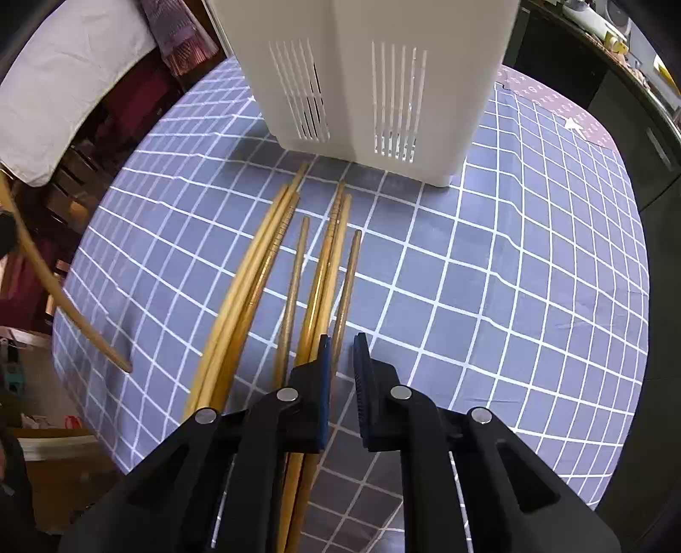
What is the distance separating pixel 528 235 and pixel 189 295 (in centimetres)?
23.4

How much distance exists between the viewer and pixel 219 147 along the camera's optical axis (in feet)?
0.643

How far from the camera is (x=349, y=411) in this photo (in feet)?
0.416

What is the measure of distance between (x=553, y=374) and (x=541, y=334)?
0.028m

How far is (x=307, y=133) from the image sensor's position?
6.10 inches

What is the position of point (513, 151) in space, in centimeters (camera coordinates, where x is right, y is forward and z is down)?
(14.5, 16.2, -10.8)

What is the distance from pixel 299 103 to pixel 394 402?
15.9 centimetres

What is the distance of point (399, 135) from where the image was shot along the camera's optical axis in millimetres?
127

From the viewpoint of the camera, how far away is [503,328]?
0.128 meters

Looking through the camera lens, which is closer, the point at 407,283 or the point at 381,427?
the point at 381,427

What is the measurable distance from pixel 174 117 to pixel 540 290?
0.410 meters

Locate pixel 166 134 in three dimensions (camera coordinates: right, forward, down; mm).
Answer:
(-203, 224, -174)

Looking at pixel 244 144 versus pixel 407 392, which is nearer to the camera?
pixel 407 392

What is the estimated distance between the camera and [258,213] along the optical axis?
0.551ft

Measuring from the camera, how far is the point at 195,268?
6.38 inches

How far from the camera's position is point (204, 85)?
250 millimetres

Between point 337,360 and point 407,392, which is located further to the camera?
point 337,360
